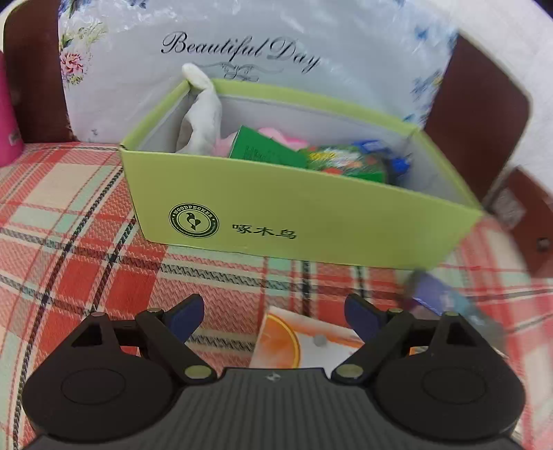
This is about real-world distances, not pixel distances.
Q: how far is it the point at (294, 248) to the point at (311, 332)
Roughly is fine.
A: 7 cm.
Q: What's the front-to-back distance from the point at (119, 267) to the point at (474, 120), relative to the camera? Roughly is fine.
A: 8 cm.
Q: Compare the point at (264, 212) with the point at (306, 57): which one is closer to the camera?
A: The point at (264, 212).
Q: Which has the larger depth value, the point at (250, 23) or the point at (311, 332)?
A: The point at (250, 23).
